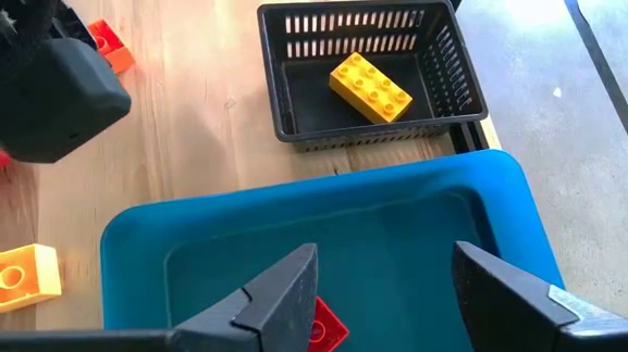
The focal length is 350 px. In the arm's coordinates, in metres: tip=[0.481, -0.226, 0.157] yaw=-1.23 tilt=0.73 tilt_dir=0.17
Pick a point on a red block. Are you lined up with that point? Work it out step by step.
Red block: pixel (324, 328)
Going straight down, the gripper lands at: (334, 298)
Offset right in the picture ≈ -0.008 m
Offset up in the picture ≈ -0.022 m
Picture right, in the arm's axes = (cos(yaw), sin(yaw)) = (cos(-1.23), sin(-1.23)) = (0.334, -0.942)
Picture up, in the arm's axes = (-sin(yaw), cos(yaw)) = (0.942, 0.334)
Move = offset right × picture right + offset up × picture up = -0.008 × (0.334, -0.942) + (-0.022) × (0.942, 0.334) = (-0.023, 0.000) m
New position = tip + move = (0.481, -0.226) + (-0.023, 0.000) = (0.458, -0.226) m
Distance to move = √((-0.023)² + 0.000²) = 0.023 m
Lined up (within 0.02 m)? 0.023 ≥ 0.02, so no
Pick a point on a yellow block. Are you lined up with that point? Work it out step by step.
Yellow block: pixel (371, 88)
Going straight down, the gripper lands at: (334, 298)
Offset right in the picture ≈ 0.024 m
Offset up in the picture ≈ 0.170 m
Picture right, in the arm's axes = (cos(yaw), sin(yaw)) = (cos(-1.23), sin(-1.23)) = (0.334, -0.942)
Picture up, in the arm's axes = (-sin(yaw), cos(yaw)) = (0.942, 0.334)
Move = offset right × picture right + offset up × picture up = 0.024 × (0.334, -0.942) + 0.170 × (0.942, 0.334) = (0.168, 0.034) m
New position = tip + move = (0.481, -0.226) + (0.168, 0.034) = (0.649, -0.192) m
Distance to move = √(0.168² + 0.034²) = 0.171 m
Lined up (within 0.02 m)? 0.171 ≥ 0.02, so no
